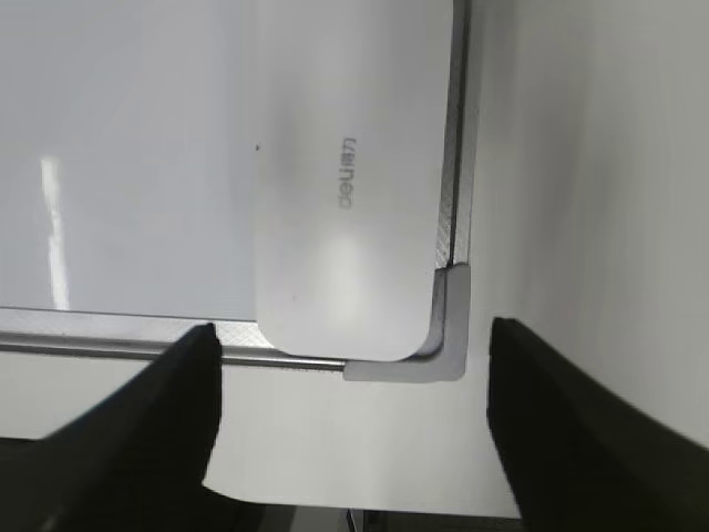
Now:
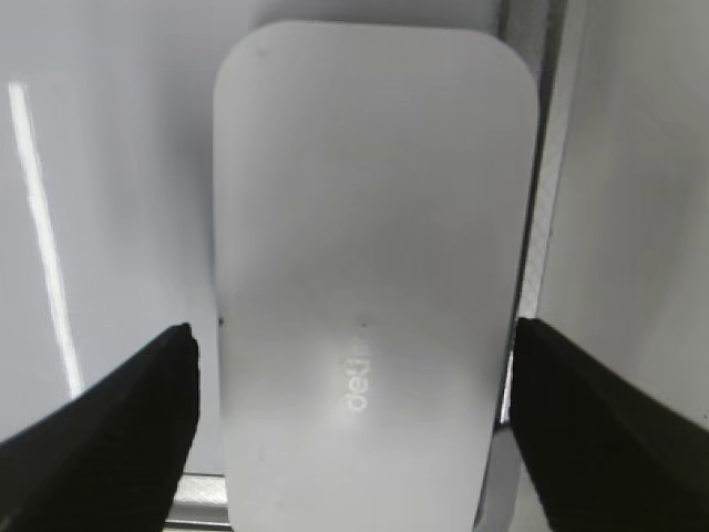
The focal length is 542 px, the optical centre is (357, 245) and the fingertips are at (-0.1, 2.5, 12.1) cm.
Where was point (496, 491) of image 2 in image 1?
[453, 319]
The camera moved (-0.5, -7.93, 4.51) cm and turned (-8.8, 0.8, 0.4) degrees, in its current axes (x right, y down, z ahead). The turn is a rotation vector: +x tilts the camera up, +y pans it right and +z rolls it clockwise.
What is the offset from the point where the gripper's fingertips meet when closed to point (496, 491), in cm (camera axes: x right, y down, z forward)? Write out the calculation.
In image 1: (453, 319)
Lens distortion: small
With the camera's turn undone = (453, 319) rotated by (8.8, -0.8, -0.4) degrees = (445, 235)
Parallax in y = 235 - 491 = -256 px
Pixels from centre = 235 - 245 = -10 px
Depth = (focal length * move down - pixels from centre * move ahead) / parallax = (542 * (-7.93) - (-10) * 4.51) / (-256) = (-4298.06 - (-45.1)) / (-256) = -4252.96 / (-256) = 16.6 cm
Right of the camera = (x - centre x) * depth / focal length = (496 - 357) * 16.6 / 542 = 4.3 cm
Down from the camera = (y - centre y) * depth / focal length = (491 - 245) * 16.6 / 542 = 7.5 cm
From the fingertips = (right, down, depth) - fingertips = (4.3, 7.5, 16.6) - (-0.1, 2.5, 12.1) = (4.4, 5.0, 4.5) cm
Would closing now pinch that exact spot? no
